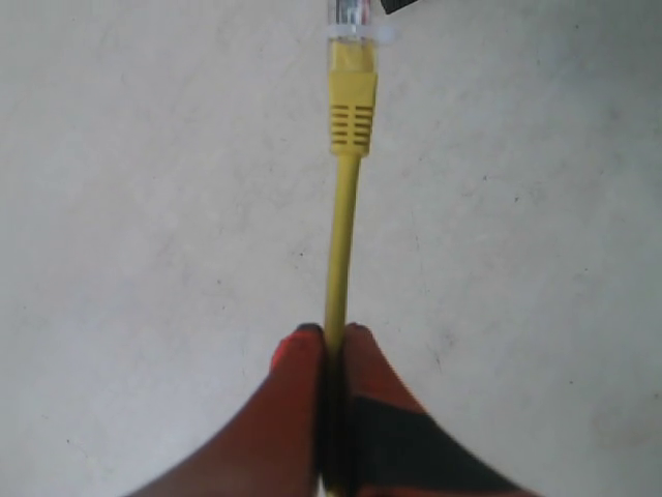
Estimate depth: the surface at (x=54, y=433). I'd estimate 11.3 in.
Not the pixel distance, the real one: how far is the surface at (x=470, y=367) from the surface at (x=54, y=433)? ~9.1 in
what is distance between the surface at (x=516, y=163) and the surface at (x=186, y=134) Just about 6.8 in.
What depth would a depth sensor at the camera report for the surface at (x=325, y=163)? It's roughly 10.5 in from the lens.
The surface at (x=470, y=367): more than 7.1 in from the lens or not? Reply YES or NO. YES
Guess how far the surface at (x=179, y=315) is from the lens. 10.9 in, roughly.
